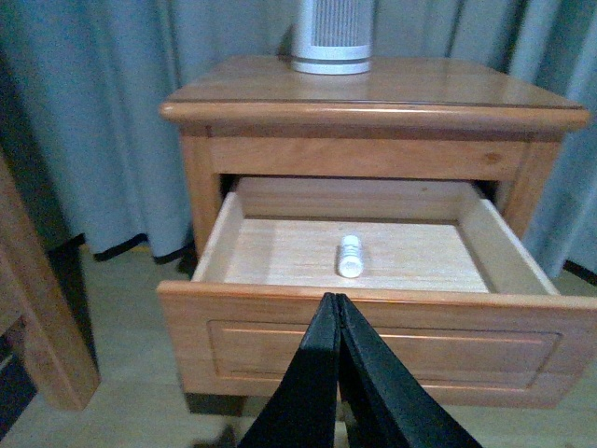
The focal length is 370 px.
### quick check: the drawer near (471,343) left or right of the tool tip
Right.

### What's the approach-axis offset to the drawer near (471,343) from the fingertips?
Roughly 14.9 cm.

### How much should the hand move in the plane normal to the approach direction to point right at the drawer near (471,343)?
Right by 14.0 cm, down by 17.4 cm.

